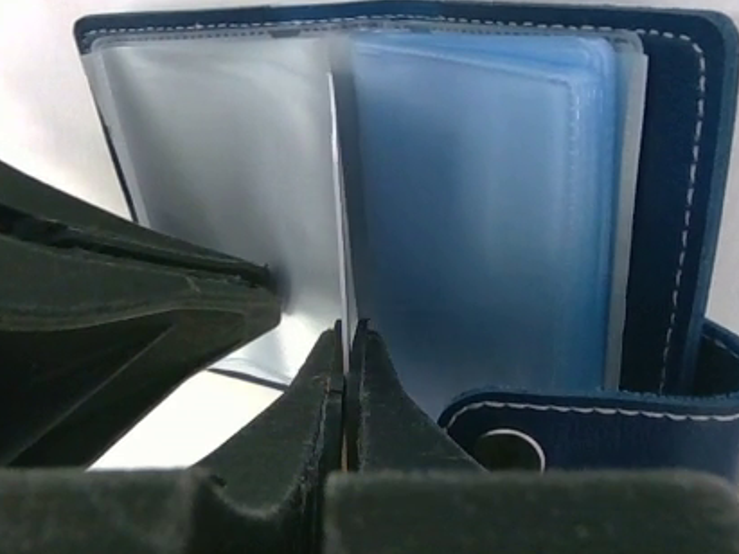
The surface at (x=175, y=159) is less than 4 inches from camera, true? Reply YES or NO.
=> NO
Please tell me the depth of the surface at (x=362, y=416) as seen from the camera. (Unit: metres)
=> 0.096 metres
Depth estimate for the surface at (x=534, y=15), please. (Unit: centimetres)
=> 11.2 centimetres
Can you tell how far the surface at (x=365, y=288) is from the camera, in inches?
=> 5.9 inches
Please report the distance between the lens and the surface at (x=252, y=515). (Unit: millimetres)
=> 42 millimetres
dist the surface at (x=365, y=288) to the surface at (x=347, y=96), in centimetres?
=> 4.1 centimetres
